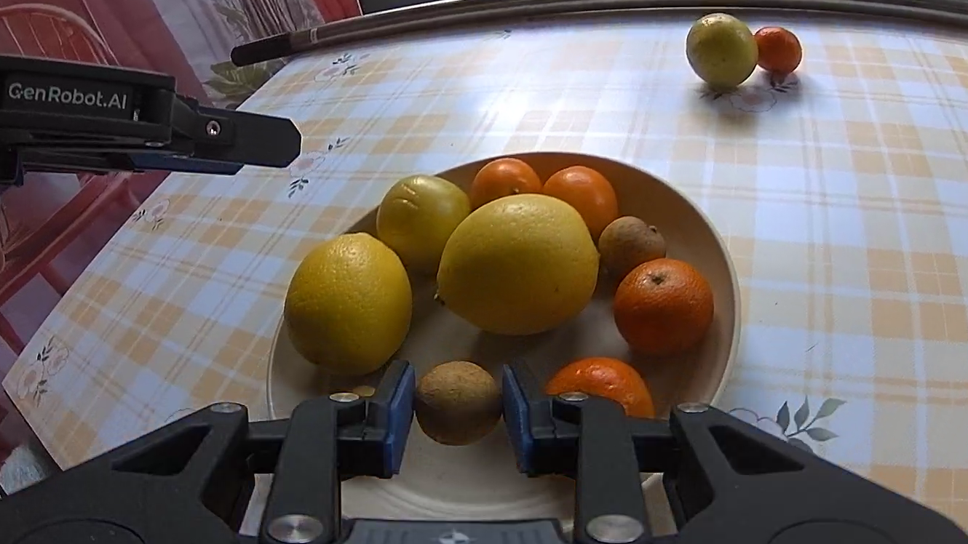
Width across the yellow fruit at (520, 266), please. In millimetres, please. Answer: 59 millimetres
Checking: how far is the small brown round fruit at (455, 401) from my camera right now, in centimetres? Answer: 12.7 centimetres
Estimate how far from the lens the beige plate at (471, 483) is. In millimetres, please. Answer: 185 millimetres
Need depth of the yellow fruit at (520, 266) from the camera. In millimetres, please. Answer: 190 millimetres
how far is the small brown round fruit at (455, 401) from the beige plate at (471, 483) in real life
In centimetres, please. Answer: 7.7 centimetres
